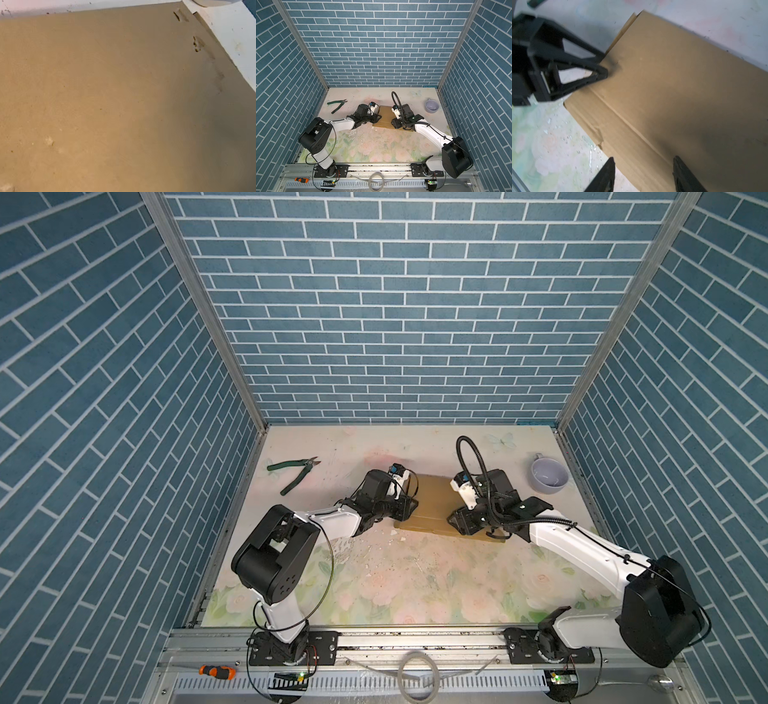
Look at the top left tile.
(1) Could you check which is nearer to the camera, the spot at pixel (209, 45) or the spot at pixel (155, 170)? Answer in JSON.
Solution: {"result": "spot at pixel (155, 170)"}
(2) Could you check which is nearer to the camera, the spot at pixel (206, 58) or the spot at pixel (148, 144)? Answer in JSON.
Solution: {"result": "spot at pixel (148, 144)"}
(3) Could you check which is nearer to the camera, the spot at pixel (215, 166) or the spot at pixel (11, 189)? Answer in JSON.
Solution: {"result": "spot at pixel (11, 189)"}
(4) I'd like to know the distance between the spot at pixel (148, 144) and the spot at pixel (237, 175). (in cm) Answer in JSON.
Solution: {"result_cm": 7.6}
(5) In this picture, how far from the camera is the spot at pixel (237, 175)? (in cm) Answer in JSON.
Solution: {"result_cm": 22.1}
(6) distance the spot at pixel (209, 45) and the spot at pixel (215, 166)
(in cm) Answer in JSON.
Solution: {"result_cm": 12.4}
